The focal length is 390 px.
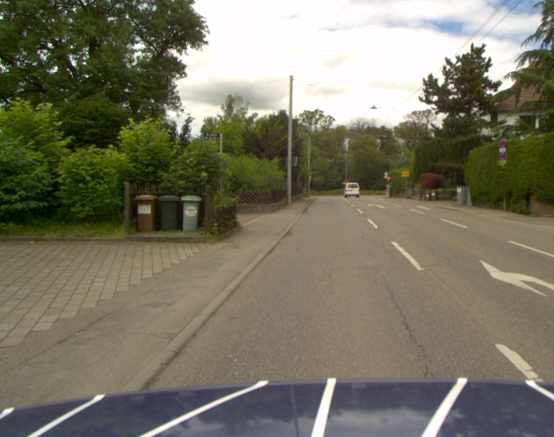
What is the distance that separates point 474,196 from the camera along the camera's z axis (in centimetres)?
2270

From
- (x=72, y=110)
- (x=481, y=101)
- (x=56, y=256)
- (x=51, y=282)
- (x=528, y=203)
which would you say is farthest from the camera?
(x=481, y=101)

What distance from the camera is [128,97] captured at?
17.0 metres

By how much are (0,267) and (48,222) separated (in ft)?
9.62

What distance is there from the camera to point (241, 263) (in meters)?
8.17

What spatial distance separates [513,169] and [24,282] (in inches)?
731

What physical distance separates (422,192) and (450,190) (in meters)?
3.05

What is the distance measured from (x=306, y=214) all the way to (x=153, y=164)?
10.5 meters

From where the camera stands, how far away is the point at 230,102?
65240 mm

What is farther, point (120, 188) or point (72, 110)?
point (72, 110)

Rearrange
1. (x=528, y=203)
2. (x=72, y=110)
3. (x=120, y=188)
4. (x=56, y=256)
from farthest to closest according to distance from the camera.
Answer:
1. (x=528, y=203)
2. (x=72, y=110)
3. (x=120, y=188)
4. (x=56, y=256)

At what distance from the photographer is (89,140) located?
14.5 metres

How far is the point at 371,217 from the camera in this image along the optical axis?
16.3m

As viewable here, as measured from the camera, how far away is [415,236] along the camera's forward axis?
34.9ft

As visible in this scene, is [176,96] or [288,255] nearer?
[288,255]

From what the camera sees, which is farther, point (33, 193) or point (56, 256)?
point (33, 193)

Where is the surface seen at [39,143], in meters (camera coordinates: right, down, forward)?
(-5.61, -1.87, 10.19)

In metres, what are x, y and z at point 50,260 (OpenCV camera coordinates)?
(-4.18, 0.74, 8.16)

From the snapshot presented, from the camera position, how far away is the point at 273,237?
11.8 m

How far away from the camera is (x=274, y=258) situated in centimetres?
885

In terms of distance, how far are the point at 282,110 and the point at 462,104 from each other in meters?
14.4

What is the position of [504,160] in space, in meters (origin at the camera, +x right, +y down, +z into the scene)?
(11.83, -2.97, 18.33)

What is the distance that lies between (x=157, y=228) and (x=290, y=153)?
15.8m
